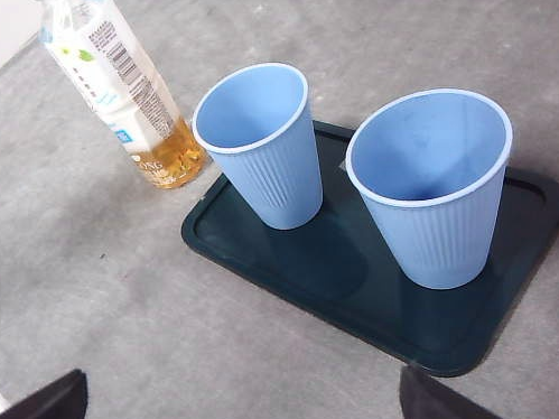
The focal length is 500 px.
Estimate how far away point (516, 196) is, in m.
0.351
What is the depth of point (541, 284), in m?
0.316
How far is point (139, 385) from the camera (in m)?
0.387
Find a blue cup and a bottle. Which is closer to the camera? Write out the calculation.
Blue cup: pixel (252, 124), depth ≈ 38.6 cm
Bottle: pixel (85, 34), depth ≈ 35.1 cm
Depths: 35.1 < 38.6
Closer: bottle
